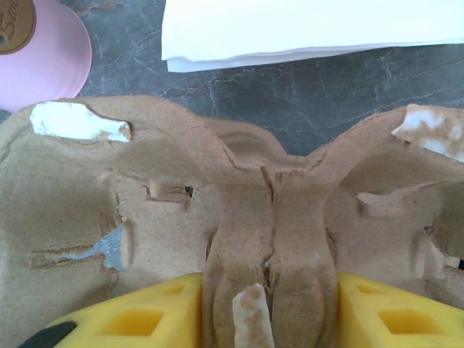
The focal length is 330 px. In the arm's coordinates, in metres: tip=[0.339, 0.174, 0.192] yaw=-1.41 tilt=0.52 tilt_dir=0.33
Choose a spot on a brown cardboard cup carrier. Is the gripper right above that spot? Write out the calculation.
Brown cardboard cup carrier: at (234, 184)
Spot straight below the gripper: (271, 287)
Offset right in the image ≈ -0.006 m
Offset up in the image ≈ 0.029 m
Image right, in the arm's axes = (cos(yaw), sin(yaw)) = (cos(-1.41), sin(-1.41)) = (0.160, -0.987)
Image up, in the arm's axes = (-sin(yaw), cos(yaw)) = (0.987, 0.160)
Move = offset right * image right + offset up * image up = -0.006 * (0.160, -0.987) + 0.029 * (0.987, 0.160) = (0.028, 0.011) m
New position = tip + move = (0.339, 0.174) + (0.028, 0.011) = (0.367, 0.185) m
Distance to move = sqrt(0.028^2 + 0.011^2) = 0.030 m
Lined up (within 0.02 m)? 0.030 >= 0.02, so no
